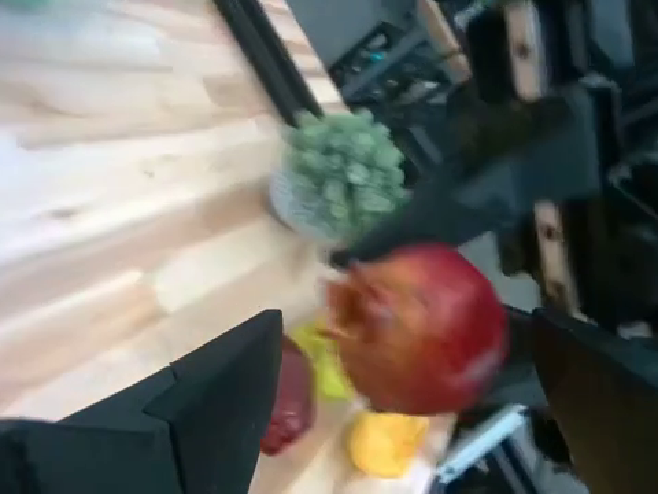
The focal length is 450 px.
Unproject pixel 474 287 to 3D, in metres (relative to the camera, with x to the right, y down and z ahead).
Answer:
(0.037, 0.010, 0.109)

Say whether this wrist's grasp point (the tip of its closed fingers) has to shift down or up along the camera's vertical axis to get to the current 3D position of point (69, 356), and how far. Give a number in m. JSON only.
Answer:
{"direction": "down", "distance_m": 0.051}

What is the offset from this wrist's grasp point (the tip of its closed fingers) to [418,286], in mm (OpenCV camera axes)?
(0, -11, -3)

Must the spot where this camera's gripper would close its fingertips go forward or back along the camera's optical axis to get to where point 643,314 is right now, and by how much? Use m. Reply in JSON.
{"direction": "forward", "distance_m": 0.024}

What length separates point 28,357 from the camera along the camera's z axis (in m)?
0.290

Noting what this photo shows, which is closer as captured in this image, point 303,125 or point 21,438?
point 21,438

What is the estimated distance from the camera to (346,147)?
44.3cm

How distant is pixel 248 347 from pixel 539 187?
90 mm

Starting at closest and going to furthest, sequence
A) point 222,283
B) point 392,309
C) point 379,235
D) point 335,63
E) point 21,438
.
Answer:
point 21,438 → point 392,309 → point 379,235 → point 222,283 → point 335,63

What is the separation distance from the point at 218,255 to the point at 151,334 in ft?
0.338

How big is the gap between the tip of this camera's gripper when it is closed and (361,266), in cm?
2.1

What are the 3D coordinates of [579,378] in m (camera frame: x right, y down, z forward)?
(0.049, 0.026, 0.082)

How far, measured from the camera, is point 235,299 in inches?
16.60

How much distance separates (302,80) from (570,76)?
559 millimetres

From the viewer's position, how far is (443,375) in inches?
4.09

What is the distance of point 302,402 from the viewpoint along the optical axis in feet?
1.121

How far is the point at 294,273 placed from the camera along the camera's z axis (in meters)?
0.494

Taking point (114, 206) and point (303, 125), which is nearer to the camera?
point (114, 206)

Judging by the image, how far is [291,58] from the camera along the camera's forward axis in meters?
0.651

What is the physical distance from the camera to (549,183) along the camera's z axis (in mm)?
119

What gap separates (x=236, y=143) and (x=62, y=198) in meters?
0.209

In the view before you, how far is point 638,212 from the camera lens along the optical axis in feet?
0.415

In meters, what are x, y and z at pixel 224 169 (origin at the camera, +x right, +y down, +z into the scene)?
(-0.110, -0.082, 0.485)

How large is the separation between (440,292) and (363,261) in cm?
2.3

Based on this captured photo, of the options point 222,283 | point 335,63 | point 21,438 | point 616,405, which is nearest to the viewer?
point 21,438

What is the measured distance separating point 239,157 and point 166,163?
0.315ft

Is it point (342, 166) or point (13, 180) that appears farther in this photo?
point (342, 166)
